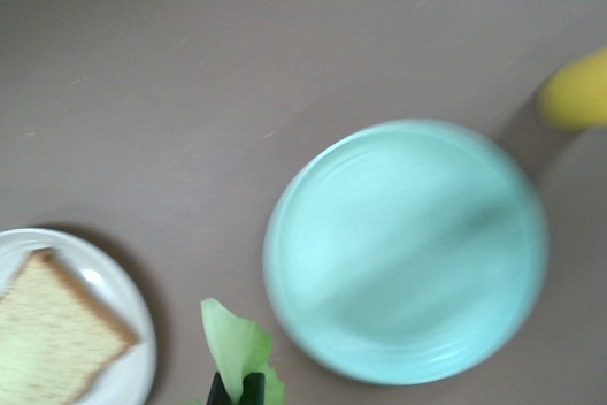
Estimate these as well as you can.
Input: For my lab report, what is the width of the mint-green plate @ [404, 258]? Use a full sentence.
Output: The breadth of the mint-green plate @ [404, 258] is about 0.218 meters.
